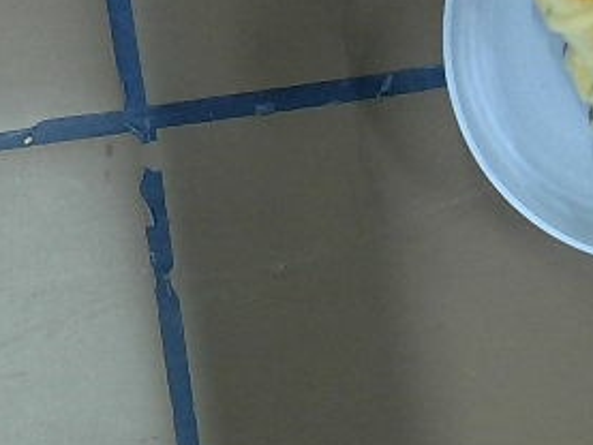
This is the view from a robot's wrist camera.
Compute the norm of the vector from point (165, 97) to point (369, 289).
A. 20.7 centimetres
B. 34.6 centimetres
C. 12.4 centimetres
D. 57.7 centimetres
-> C
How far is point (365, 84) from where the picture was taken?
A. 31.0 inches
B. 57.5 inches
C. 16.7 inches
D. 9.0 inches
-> C
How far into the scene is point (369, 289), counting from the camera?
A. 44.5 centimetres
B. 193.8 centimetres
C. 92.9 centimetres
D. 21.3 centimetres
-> A
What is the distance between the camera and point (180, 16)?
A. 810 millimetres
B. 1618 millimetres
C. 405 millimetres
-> C
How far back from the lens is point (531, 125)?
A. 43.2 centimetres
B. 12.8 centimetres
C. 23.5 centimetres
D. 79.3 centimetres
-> A
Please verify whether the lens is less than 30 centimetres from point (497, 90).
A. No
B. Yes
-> A
